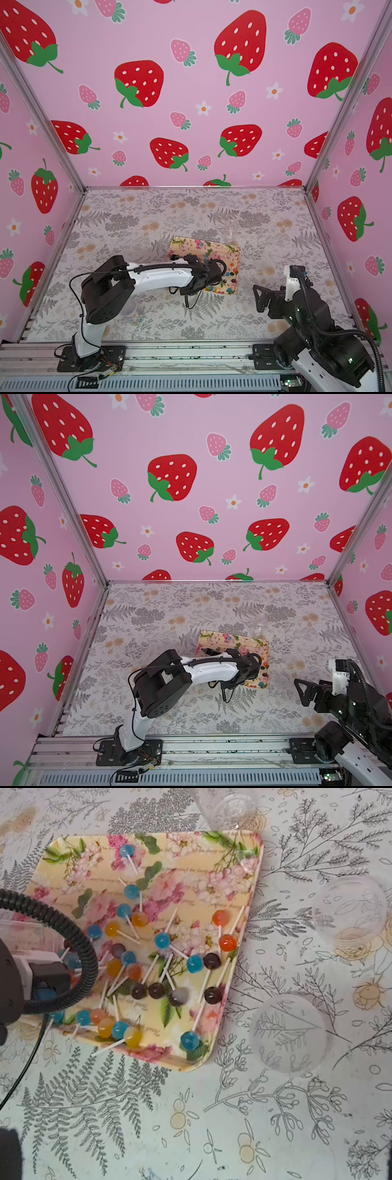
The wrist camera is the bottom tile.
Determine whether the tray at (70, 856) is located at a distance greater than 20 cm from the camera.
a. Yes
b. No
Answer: a. Yes
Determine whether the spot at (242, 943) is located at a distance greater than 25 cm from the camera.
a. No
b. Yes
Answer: b. Yes
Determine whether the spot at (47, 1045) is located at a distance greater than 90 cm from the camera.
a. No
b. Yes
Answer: a. No
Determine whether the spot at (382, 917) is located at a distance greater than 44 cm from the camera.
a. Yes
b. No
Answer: b. No
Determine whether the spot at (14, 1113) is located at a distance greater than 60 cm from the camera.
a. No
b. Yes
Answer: a. No
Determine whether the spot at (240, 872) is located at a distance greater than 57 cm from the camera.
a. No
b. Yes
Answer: a. No
